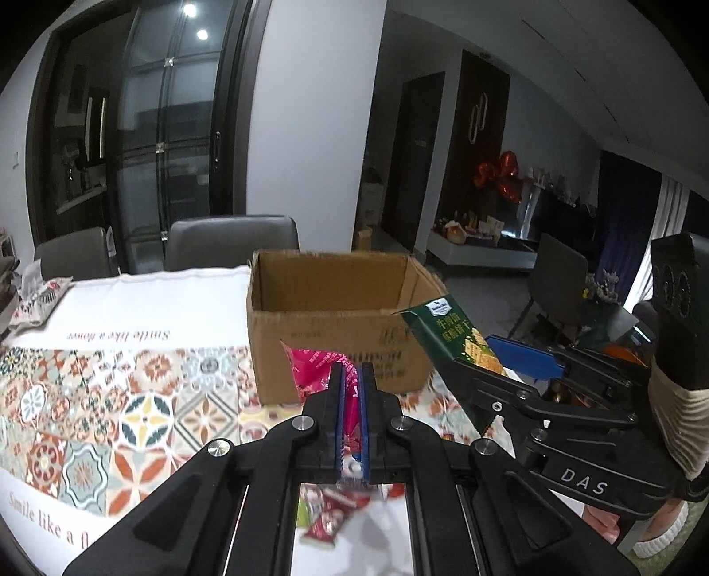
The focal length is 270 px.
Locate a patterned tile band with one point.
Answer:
(111, 398)

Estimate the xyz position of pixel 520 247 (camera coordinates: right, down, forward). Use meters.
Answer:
(1.894, -0.607, 2.580)

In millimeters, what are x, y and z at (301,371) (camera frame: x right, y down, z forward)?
(-26, 37, 139)

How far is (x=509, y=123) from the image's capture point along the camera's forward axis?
6.690 ft

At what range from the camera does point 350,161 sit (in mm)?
1283

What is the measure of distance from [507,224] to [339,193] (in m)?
2.253

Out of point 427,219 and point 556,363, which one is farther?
point 427,219

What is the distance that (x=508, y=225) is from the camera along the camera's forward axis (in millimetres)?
2656

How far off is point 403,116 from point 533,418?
3.628 metres

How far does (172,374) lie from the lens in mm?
333

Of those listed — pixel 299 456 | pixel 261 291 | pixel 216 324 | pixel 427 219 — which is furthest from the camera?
pixel 427 219

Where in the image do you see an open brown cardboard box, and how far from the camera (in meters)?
(336,328), 0.267 meters

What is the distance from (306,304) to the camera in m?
0.416

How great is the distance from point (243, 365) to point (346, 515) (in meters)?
0.256

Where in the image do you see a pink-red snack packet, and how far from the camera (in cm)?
(312,370), 13.7 cm

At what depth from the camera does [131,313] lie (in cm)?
42.5

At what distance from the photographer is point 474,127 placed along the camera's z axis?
1951mm

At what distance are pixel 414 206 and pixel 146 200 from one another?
258.2 cm

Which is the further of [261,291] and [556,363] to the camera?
[261,291]

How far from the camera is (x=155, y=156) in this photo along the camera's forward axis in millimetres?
1006
